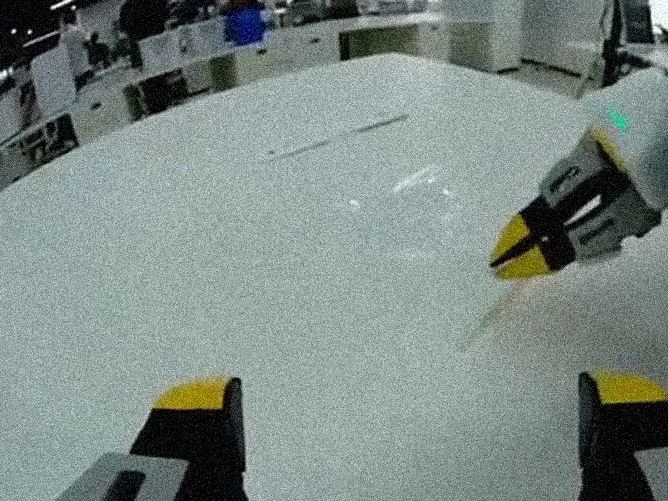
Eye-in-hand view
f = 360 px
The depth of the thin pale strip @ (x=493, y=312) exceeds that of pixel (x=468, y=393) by 5 cm.
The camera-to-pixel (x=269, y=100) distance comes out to 85 cm.
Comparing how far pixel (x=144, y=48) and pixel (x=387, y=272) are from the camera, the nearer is pixel (x=387, y=272).
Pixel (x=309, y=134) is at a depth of 62 cm.
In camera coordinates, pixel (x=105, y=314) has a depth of 33 cm.
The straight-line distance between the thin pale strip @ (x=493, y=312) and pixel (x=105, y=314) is 39 cm.
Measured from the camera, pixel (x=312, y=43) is 260 cm away.
